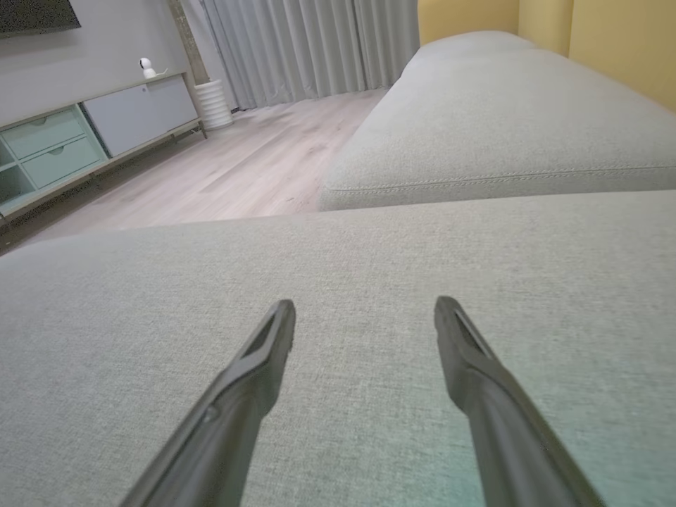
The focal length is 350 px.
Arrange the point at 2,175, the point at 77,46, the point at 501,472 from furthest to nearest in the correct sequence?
the point at 77,46 > the point at 2,175 > the point at 501,472

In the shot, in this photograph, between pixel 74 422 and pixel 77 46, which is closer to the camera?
pixel 74 422

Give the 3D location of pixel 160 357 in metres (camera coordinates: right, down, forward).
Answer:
(-0.101, 0.060, 0.200)

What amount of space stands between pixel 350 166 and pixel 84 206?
204.1 centimetres

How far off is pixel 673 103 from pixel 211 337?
2.531 feet

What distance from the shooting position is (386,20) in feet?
10.192

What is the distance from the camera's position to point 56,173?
73.81 inches

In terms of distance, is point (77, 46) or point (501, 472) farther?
point (77, 46)

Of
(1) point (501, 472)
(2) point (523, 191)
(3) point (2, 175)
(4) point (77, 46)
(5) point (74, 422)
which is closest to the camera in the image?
(1) point (501, 472)

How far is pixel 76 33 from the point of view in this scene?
231.0 cm

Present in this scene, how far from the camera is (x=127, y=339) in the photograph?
0.221m

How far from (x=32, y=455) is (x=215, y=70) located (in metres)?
3.877

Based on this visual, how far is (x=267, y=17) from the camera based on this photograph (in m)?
3.353

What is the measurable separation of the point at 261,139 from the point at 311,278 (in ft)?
7.977

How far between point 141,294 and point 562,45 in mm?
1544

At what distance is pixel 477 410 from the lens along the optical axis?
0.070 meters

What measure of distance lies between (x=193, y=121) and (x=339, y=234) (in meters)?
2.941

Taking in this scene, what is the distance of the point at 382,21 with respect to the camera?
3115mm

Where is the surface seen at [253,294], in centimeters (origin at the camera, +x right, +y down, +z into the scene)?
(-5.6, 2.8, 23.2)

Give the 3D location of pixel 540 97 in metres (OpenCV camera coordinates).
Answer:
(0.338, -0.261, 0.573)

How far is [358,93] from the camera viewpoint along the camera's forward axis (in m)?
3.352

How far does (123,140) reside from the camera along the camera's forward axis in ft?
7.295

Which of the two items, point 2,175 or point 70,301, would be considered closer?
point 70,301
